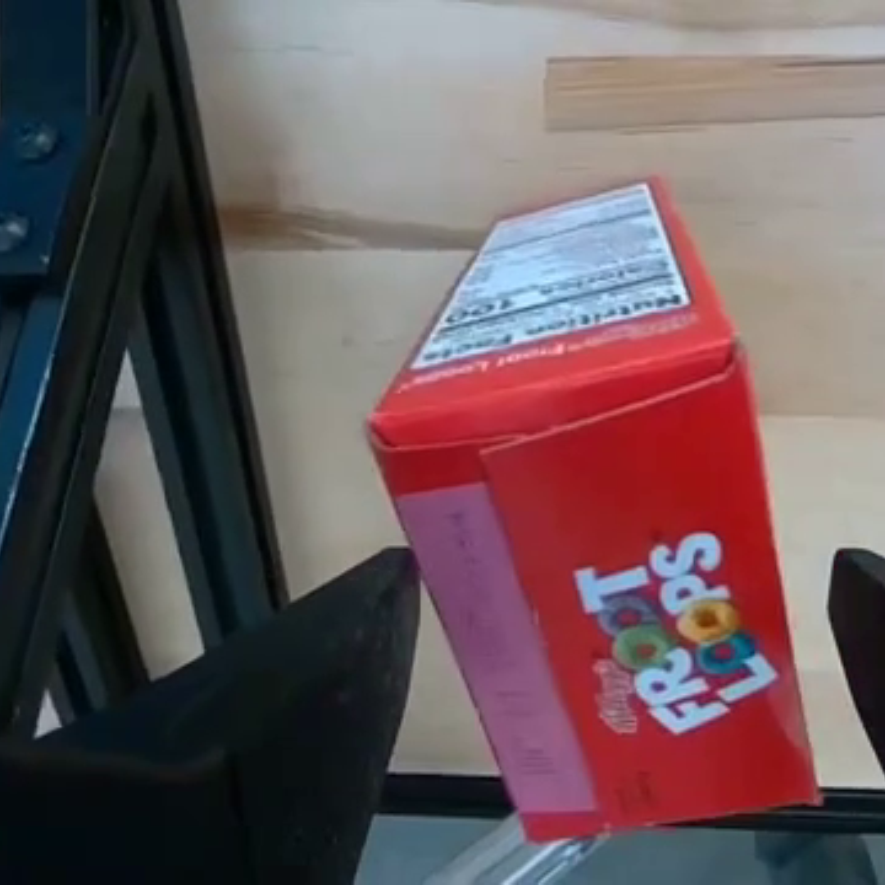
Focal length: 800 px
(1) Reading the photo left to right like a line of English text, do you come to the red cereal box at x=596, y=519 after or before the photo's centre?
(A) before
(B) after
Solution: (B)
(2) Seen from the camera, would moving rightward make the gripper's sideways miss of the black frame rail at x=20, y=369 worse?
(A) no
(B) yes
Solution: (B)
